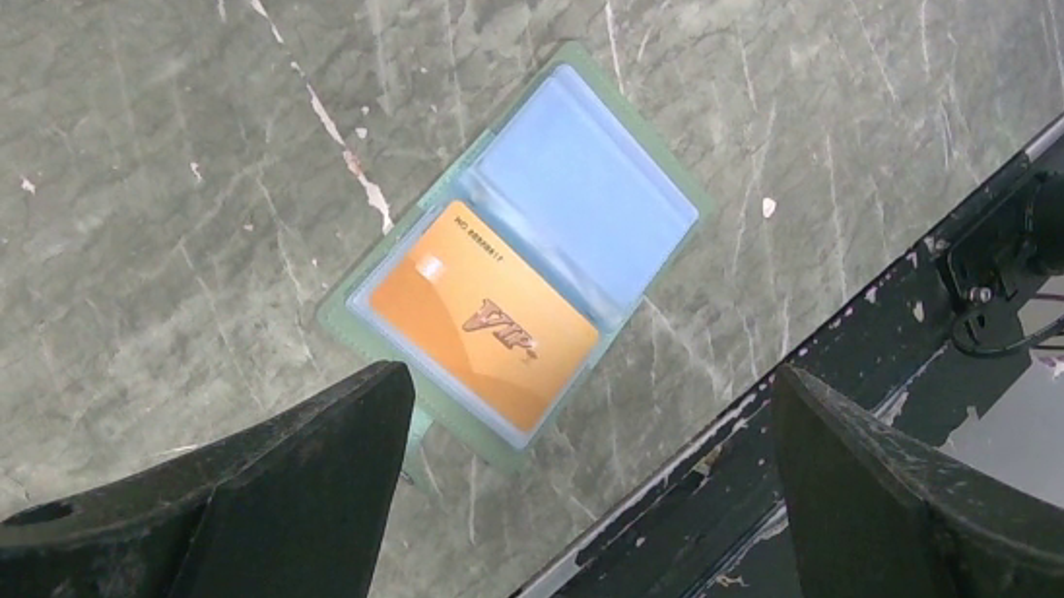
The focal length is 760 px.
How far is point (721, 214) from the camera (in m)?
0.376
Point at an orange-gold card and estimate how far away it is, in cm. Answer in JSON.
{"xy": [459, 294], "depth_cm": 30.0}
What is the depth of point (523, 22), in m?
0.322
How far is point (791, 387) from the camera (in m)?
0.139
